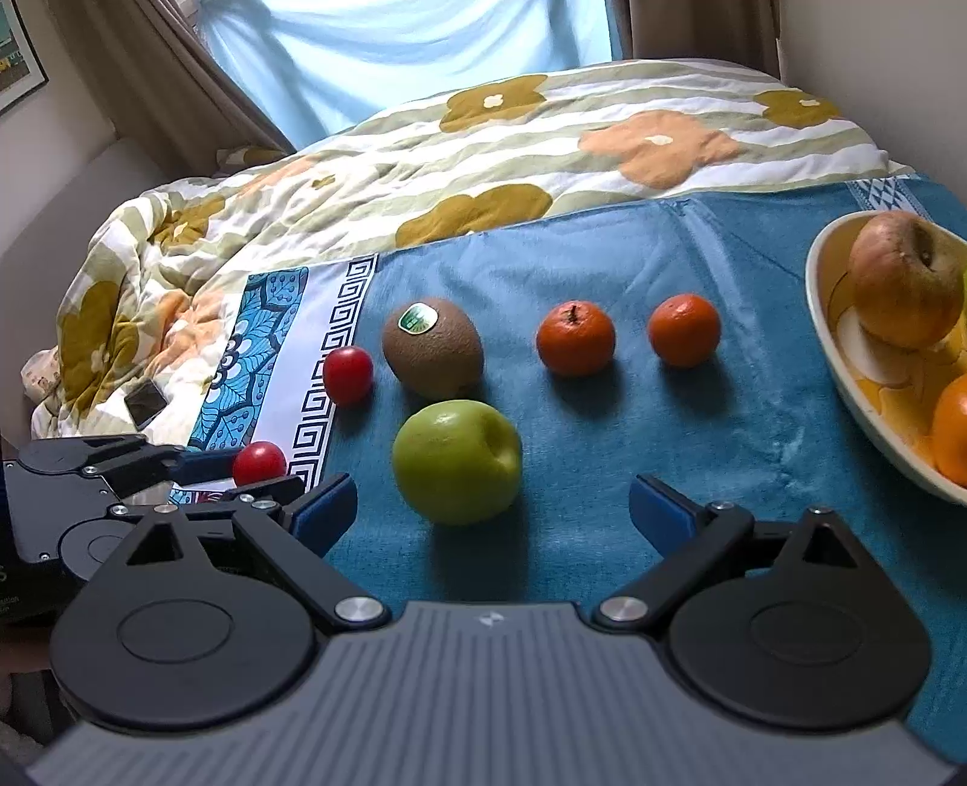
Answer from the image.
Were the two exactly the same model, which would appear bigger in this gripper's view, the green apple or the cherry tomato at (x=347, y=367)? The green apple
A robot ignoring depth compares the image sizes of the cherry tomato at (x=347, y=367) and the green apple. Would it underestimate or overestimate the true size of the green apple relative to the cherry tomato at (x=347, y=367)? Overestimate
